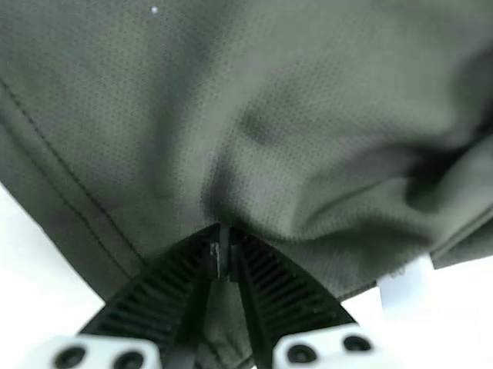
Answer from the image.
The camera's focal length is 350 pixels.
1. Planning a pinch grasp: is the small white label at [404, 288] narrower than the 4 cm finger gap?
Yes
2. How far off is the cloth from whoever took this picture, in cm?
11.0 cm
